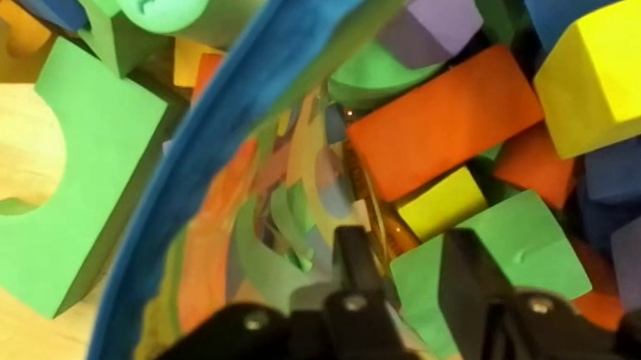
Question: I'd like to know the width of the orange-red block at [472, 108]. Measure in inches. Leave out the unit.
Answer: 1.5

